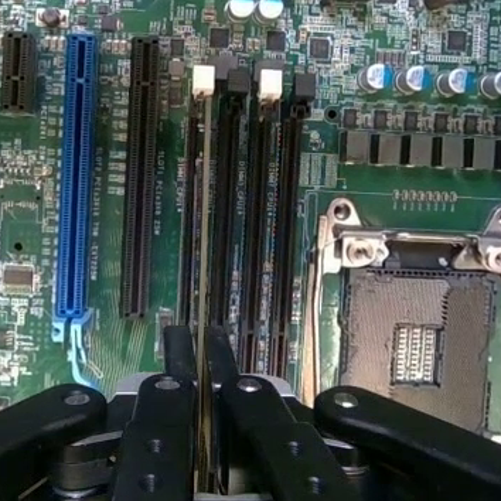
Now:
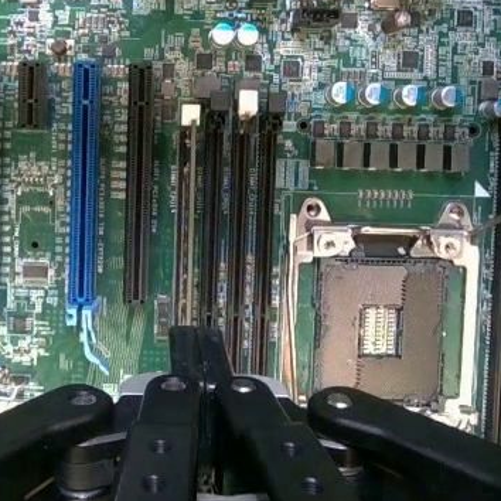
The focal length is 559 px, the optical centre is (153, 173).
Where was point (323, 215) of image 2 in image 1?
[353, 219]
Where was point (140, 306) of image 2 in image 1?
[139, 320]
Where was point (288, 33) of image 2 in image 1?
[316, 7]
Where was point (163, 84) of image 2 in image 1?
[171, 63]
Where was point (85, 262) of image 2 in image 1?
[76, 267]
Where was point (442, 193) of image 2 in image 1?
[490, 195]
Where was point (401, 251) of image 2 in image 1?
[442, 262]
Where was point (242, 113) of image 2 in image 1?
[263, 97]
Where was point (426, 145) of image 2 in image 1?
[475, 139]
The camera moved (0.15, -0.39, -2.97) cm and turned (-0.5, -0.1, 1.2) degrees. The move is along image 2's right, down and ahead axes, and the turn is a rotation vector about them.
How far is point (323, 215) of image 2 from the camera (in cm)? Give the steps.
Match in image 1: (353, 219)
Lens distortion: small
Without the rotation = (353, 219) rotated by (0.5, 0.1, -1.2) degrees = (355, 210)
Shift in x = 355 - 323 = 32 px
Pixels from centre = 355 - 153 = 202 px
Depth = (focal length * move right - pixels from centre * move ahead) / shift = (559 * 0.15 - 202 * (-2.97)) / 32 = (83.85 - (-599.94)) / 32 = 683.79 / 32 = 21.4 cm
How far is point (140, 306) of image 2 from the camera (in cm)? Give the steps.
Match in image 1: (139, 320)
Lens distortion: small
Without the rotation = (139, 320) rotated by (0.5, 0.1, -1.2) degrees = (143, 315)
Shift in y = 315 - 306 = 9 px, too small to triangulate
Depth ≈ 21.7 cm
